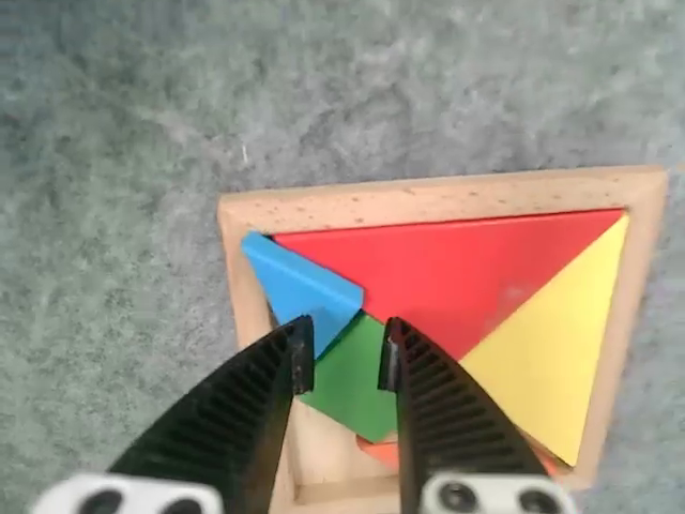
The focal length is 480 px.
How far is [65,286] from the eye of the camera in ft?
0.464

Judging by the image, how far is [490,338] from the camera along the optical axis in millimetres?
155

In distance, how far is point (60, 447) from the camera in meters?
0.163

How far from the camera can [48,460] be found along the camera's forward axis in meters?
0.164

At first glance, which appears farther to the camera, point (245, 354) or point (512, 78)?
point (512, 78)

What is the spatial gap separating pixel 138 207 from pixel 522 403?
13.8cm

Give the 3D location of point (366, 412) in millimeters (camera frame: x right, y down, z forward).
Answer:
(10, 54, 163)

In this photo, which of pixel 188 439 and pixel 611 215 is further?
pixel 611 215

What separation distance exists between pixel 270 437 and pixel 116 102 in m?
0.092

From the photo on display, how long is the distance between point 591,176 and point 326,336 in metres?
0.088

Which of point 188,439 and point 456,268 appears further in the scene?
point 456,268

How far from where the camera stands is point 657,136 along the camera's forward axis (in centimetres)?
14.5

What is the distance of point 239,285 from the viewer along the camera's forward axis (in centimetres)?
14.2

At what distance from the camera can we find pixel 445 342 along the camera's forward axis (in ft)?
0.503

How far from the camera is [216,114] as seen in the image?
5.12 inches

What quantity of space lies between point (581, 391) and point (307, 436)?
0.095 m

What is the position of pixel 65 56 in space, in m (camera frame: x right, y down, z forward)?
(-0.067, -0.048, 0.120)

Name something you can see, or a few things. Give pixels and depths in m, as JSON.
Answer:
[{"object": "tray", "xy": [428, 197], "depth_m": 0.135}, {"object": "light blue triangle", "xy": [301, 283], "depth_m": 0.136}, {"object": "big yellow triangle", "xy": [546, 365], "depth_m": 0.161}, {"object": "big red triangle", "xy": [450, 278], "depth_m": 0.145}]
